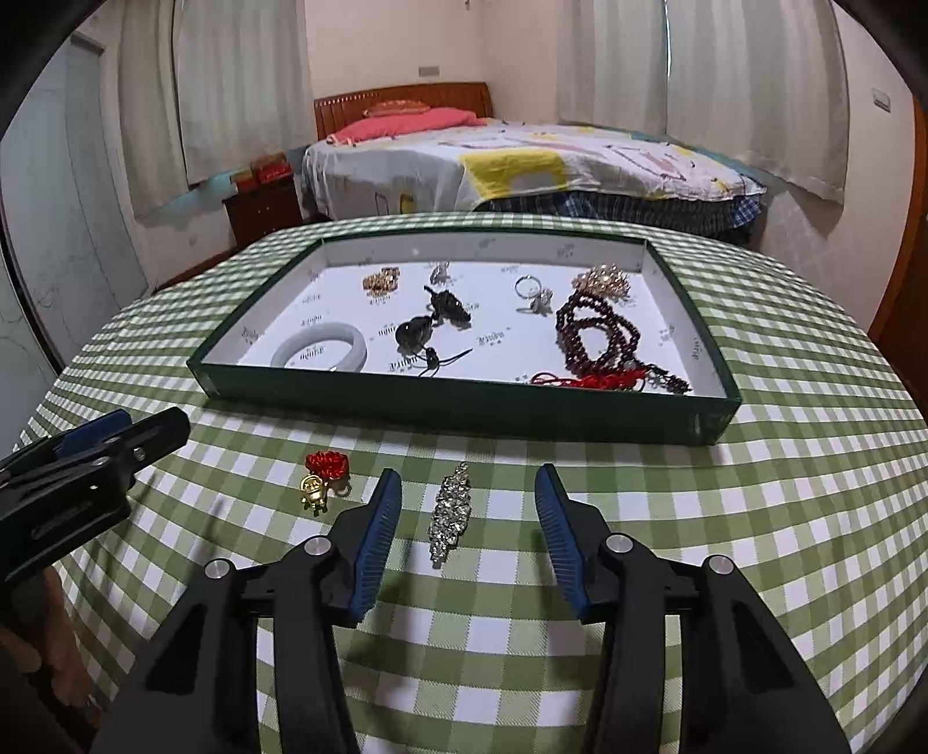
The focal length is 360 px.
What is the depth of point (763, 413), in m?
0.168
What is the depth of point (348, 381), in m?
0.164
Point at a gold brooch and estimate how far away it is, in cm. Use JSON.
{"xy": [378, 283], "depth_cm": 29.9}
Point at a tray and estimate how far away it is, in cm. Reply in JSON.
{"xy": [481, 394], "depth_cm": 15.4}
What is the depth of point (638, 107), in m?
1.210
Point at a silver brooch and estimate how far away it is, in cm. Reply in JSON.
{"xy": [452, 501], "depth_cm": 14.7}
